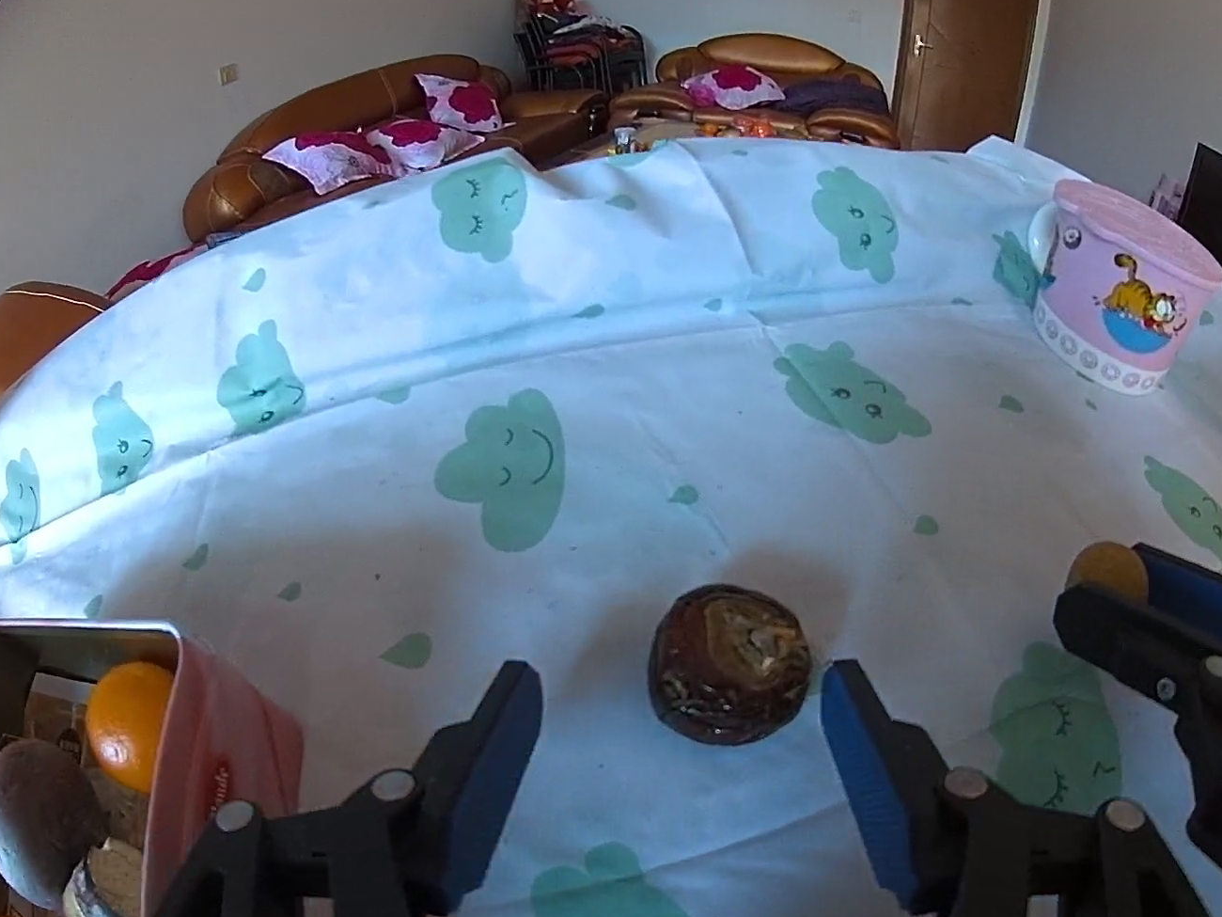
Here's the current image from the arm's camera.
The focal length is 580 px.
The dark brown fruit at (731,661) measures 3.4 cm across.
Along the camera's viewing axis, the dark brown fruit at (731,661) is 11.6 cm out.
